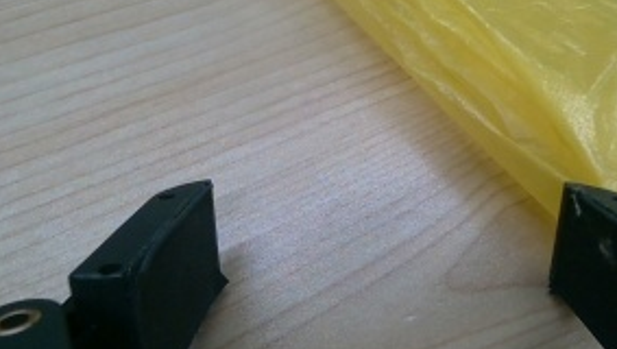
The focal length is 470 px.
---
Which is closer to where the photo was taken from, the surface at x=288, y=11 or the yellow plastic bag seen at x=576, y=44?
The yellow plastic bag seen at x=576, y=44 is nearer the lens.
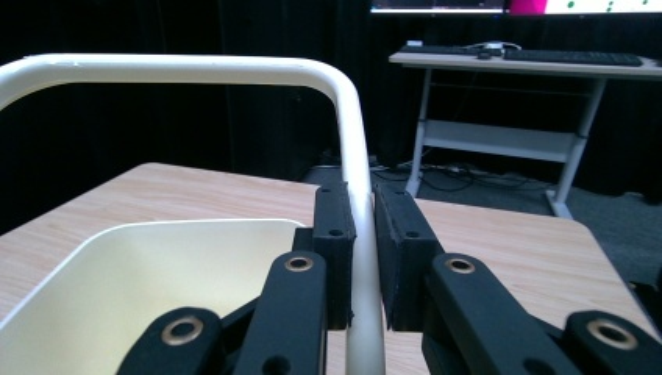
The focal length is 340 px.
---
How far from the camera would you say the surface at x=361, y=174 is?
The depth is 4.4 inches.
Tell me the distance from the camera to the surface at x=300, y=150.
Roughly 72.5 inches.
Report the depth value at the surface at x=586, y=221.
64.6 inches, roughly.
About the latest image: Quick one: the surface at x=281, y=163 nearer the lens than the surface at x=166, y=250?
No
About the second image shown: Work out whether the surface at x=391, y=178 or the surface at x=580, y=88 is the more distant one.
The surface at x=391, y=178, I'd say.
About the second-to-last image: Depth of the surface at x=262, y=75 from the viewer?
Maybe 5.3 inches.
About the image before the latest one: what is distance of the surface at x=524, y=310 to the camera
That's 3.8 inches.
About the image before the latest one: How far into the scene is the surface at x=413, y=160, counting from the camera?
It's roughly 4.6 inches from the lens.
